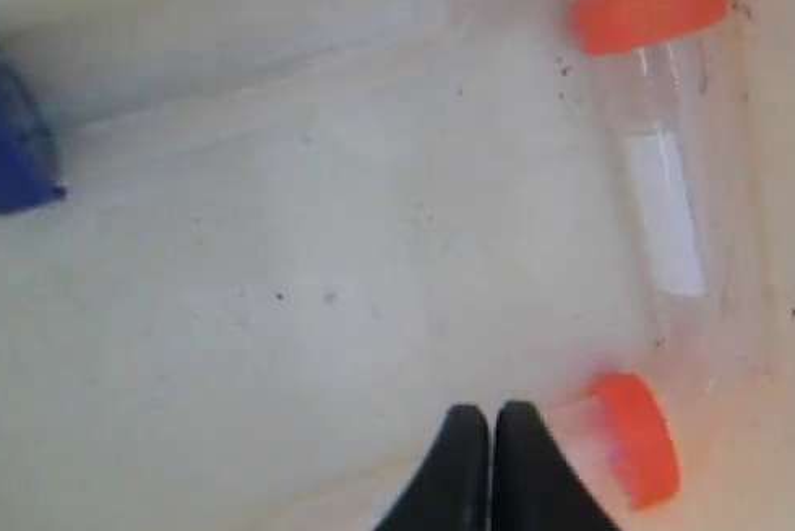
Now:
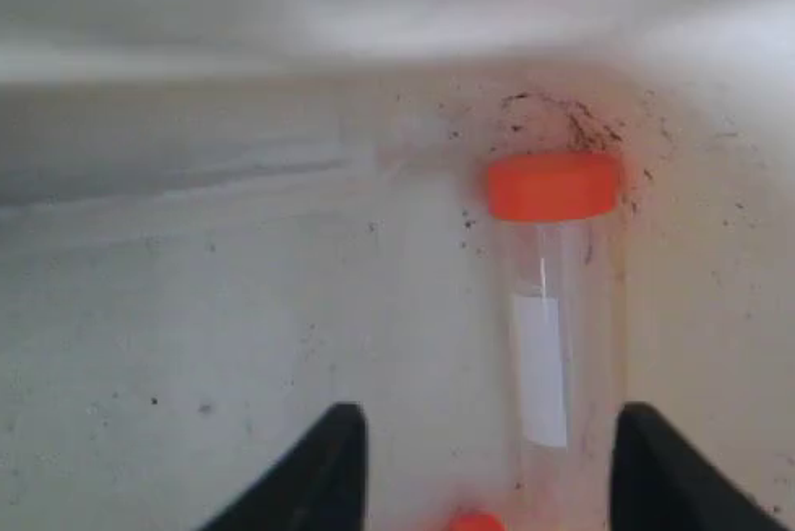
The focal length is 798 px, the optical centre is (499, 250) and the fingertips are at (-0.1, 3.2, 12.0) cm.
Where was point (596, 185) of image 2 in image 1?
out of view
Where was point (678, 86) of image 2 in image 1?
out of view
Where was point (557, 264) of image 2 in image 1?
[670, 102]
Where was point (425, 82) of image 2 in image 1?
out of view
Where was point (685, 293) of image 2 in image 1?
out of view
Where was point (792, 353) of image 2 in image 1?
out of view
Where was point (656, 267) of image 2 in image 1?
[782, 77]
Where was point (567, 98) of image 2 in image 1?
out of view
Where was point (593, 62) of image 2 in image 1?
out of view
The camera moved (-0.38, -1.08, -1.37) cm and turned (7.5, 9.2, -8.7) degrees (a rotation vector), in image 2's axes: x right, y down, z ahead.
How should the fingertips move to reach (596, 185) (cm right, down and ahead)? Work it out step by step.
In image 1: out of view, so can't triangulate
Depth ~ 20.7 cm
Right of the camera = (x - centre x) * depth / focal length = (596 - 499) * 20.7 / 798 = 2.5 cm
Down from the camera = (y - centre y) * depth / focal length = (185 - 250) * 20.7 / 798 = -1.7 cm
From the fingertips = (right, down, depth) - fingertips = (2.5, -1.7, 20.7) - (-0.1, 3.2, 12.0) = (2.6, -4.9, 8.7) cm
Between the fingers? no
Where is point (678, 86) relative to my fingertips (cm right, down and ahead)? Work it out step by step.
In image 1: out of view, so can't triangulate
Depth ~ 16.4 cm
Right of the camera = (x - centre x) * depth / focal length = (678 - 499) * 16.4 / 798 = 3.7 cm
Down from the camera = (y - centre y) * depth / focal length = (86 - 250) * 16.4 / 798 = -3.4 cm
From the fingertips = (right, down, depth) - fingertips = (3.7, -3.4, 16.4) - (-0.1, 3.2, 12.0) = (3.8, -6.6, 4.4) cm
Between the fingers? no
